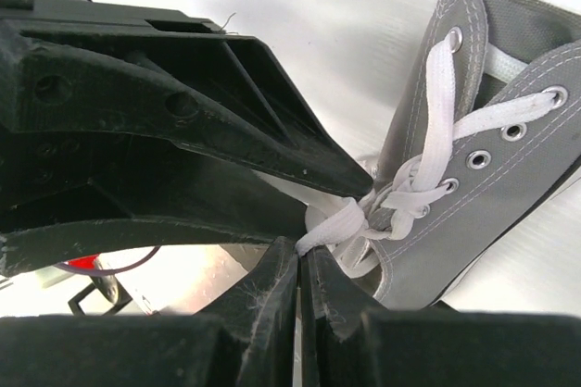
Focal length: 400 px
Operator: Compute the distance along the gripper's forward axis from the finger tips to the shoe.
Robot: 0.036 m
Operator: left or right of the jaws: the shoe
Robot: right
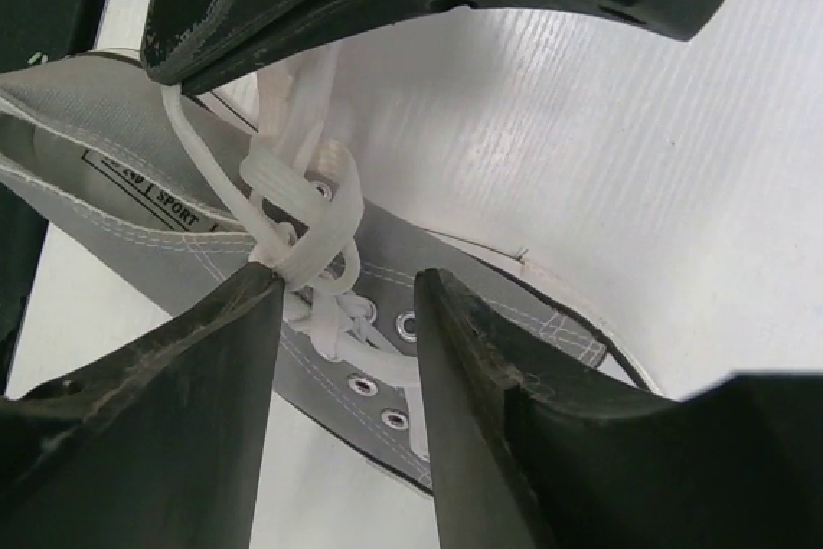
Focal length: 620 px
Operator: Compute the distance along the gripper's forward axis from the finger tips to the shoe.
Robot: 0.043 m
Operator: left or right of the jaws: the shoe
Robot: left
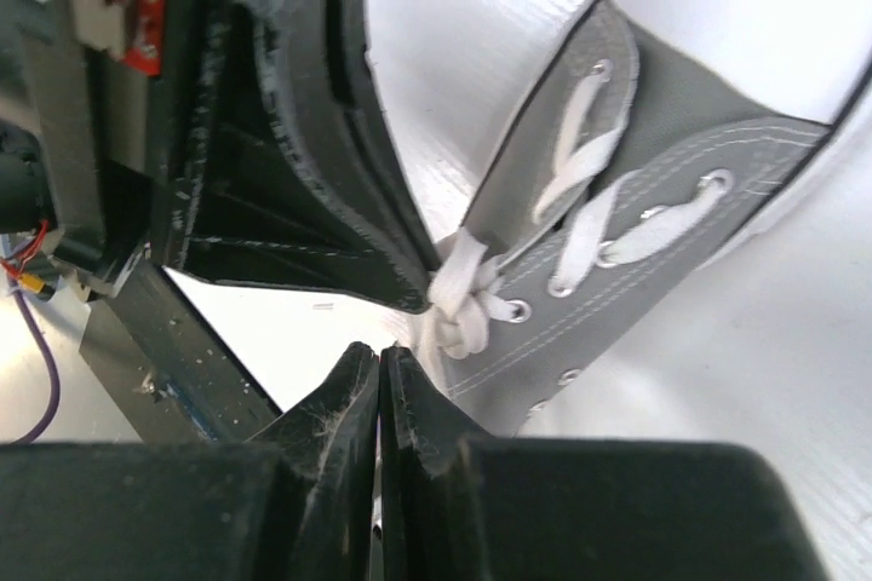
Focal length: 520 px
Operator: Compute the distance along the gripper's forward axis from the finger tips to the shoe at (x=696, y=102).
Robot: 0.048 m
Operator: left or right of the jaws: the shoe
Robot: right
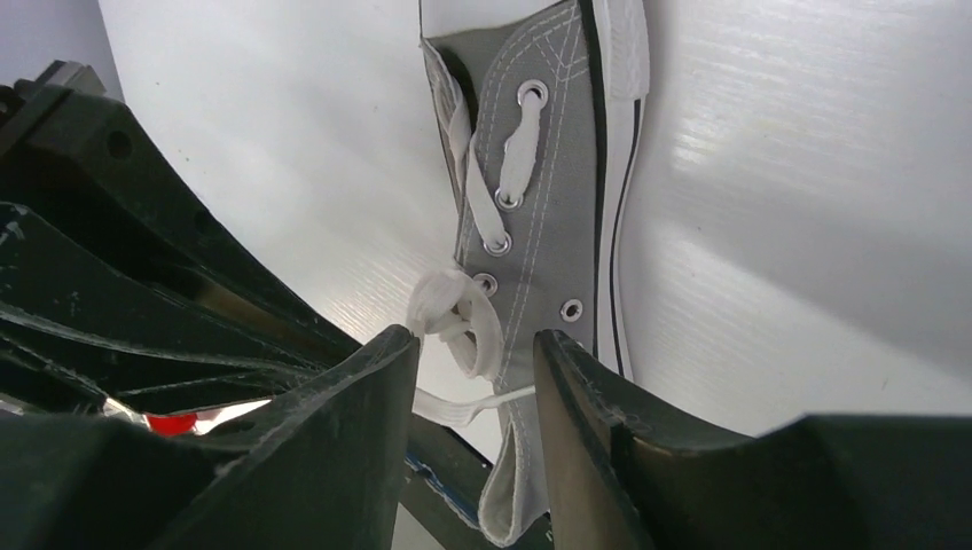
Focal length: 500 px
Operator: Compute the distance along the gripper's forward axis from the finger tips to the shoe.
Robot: 0.064 m
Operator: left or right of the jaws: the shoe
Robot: right
